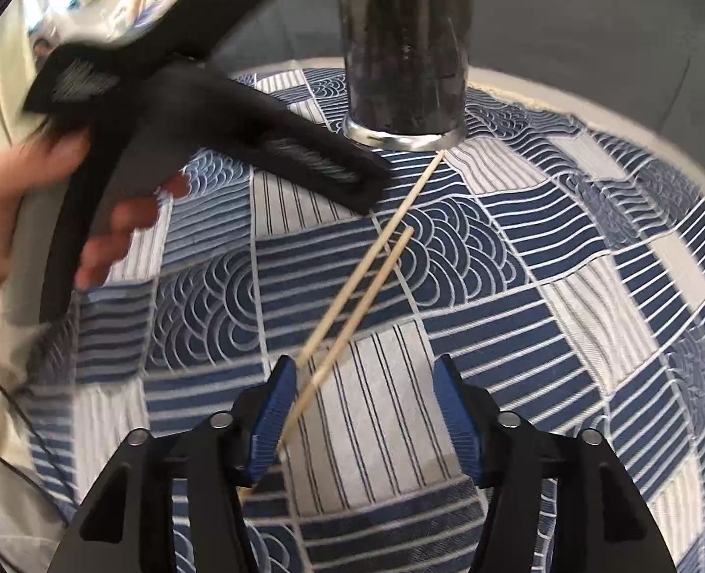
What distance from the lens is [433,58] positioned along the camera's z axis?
16.3 centimetres

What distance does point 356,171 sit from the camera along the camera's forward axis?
0.321 feet

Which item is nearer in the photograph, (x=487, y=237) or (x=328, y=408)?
(x=328, y=408)

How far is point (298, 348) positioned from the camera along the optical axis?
0.462ft

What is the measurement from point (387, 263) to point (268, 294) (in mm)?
67

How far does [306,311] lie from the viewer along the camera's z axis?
152mm

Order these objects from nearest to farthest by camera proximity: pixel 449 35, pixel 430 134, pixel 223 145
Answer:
pixel 223 145, pixel 449 35, pixel 430 134

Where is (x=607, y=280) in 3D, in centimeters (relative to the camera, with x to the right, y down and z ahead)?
(16.5, -0.4, 14.4)

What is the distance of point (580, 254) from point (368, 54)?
8.02 inches

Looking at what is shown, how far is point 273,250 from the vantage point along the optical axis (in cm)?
17.6

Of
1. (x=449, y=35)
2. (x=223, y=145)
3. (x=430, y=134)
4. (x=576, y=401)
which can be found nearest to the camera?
(x=223, y=145)

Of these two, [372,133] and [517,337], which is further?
[372,133]

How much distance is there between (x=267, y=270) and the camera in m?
0.168

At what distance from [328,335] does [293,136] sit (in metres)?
0.092

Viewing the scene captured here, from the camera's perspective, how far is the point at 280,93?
33.8 cm

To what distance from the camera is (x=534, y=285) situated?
0.485ft

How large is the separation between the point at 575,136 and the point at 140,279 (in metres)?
0.438

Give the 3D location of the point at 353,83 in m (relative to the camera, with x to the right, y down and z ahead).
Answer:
(-0.001, -0.166, 0.207)

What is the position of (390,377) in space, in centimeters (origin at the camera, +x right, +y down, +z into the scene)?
(1.7, 4.0, 13.0)

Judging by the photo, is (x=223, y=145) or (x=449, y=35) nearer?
(x=223, y=145)

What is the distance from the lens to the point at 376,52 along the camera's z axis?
0.168 m

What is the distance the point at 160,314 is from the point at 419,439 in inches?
6.30

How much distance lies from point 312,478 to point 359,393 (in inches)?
1.72
